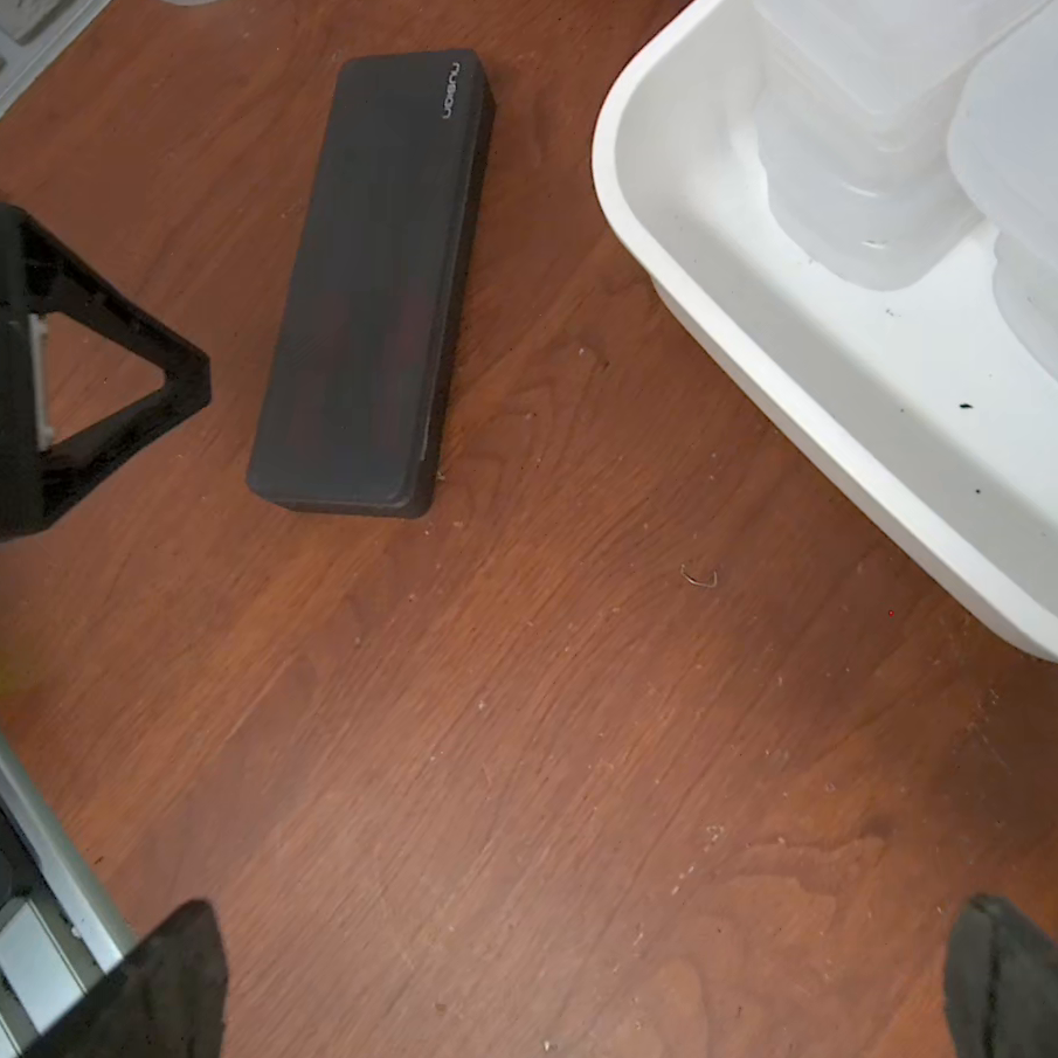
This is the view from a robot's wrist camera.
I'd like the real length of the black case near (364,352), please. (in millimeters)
Approximately 198 millimeters.
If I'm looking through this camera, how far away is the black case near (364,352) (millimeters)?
Approximately 324 millimeters.
